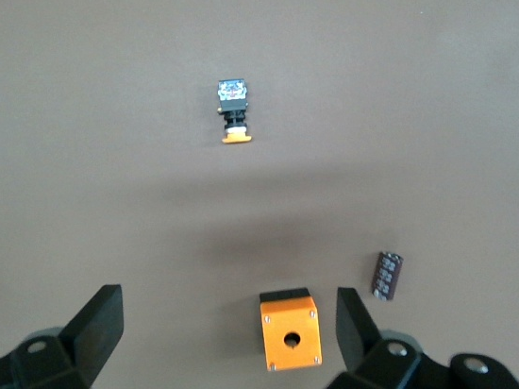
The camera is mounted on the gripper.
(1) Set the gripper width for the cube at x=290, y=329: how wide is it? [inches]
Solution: Around 2.9 inches, I'd say.
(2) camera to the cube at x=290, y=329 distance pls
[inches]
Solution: Looks like 18.4 inches.
